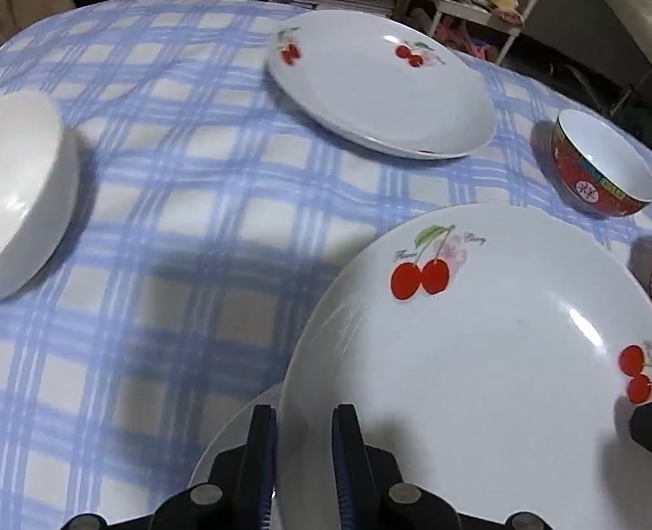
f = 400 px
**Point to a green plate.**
no green plate visible

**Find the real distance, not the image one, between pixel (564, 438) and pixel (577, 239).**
approx. 0.09 m

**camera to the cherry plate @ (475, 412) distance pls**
approx. 0.15 m

